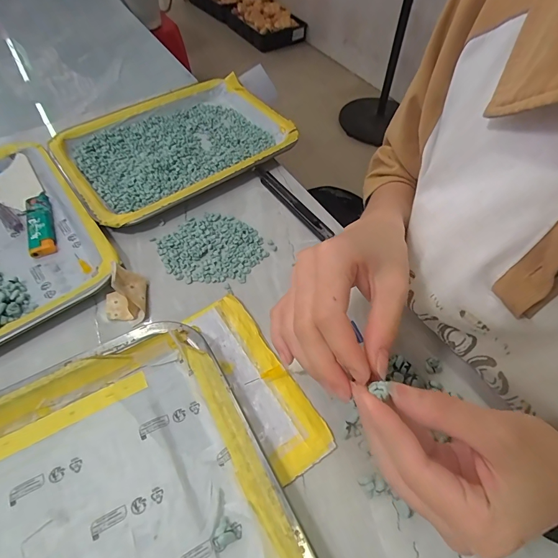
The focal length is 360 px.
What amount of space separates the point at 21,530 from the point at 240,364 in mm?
174

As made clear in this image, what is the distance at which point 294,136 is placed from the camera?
46.5 centimetres

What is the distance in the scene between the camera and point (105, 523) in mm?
234

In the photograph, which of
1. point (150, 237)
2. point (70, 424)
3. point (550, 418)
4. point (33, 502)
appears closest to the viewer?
point (550, 418)

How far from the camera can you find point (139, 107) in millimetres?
502

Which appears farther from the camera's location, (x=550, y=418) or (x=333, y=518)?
(x=333, y=518)

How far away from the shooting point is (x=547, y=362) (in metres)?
0.206

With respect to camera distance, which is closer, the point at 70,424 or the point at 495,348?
the point at 495,348

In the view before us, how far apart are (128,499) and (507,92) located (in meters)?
0.337

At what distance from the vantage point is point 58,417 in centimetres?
27.4

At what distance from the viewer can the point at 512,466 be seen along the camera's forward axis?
164 mm

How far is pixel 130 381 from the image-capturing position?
288mm

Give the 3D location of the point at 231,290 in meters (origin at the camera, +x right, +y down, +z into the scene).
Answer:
(-0.045, 0.011, 0.345)

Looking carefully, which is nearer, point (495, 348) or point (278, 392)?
point (495, 348)

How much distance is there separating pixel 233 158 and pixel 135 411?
0.311 m

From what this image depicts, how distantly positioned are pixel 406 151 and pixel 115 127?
377mm

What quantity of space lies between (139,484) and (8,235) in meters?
0.305

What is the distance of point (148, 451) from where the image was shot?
0.258 metres

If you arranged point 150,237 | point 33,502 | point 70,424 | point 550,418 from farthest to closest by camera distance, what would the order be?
point 150,237 → point 70,424 → point 33,502 → point 550,418

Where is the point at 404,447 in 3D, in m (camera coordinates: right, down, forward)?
(0.059, 0.080, 0.172)

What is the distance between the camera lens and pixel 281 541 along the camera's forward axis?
0.219 meters

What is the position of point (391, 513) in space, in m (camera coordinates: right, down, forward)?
(0.076, 0.158, 0.244)

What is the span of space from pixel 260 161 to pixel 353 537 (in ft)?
1.223
